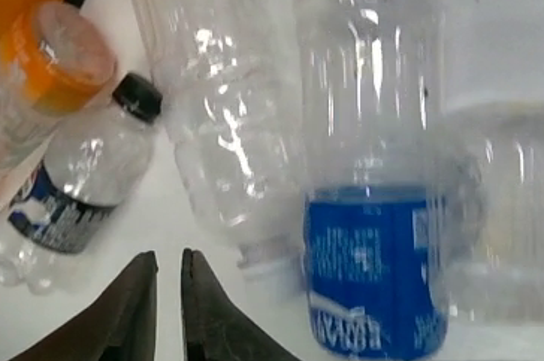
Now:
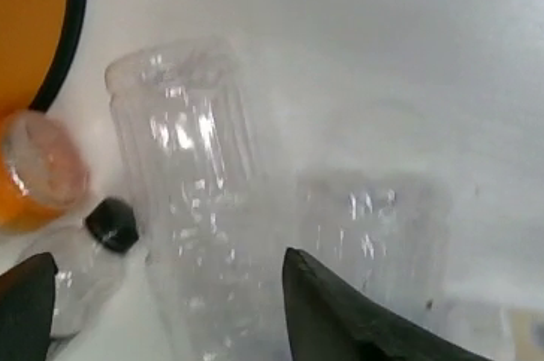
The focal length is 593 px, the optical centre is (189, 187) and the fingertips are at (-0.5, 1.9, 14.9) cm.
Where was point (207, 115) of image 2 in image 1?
out of view
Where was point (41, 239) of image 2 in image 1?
[76, 122]
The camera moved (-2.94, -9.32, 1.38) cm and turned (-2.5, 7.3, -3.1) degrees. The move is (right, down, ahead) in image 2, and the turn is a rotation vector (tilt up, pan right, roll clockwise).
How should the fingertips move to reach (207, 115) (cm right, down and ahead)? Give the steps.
Match in image 1: out of view, so can't triangulate
Estimated depth: about 31.5 cm
Right of the camera = (x - centre x) * depth / focal length = (207 - 189) * 31.5 / 593 = 1.0 cm
Down from the camera = (y - centre y) * depth / focal length = (115 - 187) * 31.5 / 593 = -3.8 cm
From the fingertips = (right, down, depth) - fingertips = (1.0, -3.8, 31.5) - (-0.5, 1.9, 14.9) = (1.5, -5.7, 16.6) cm
Between the fingers? no
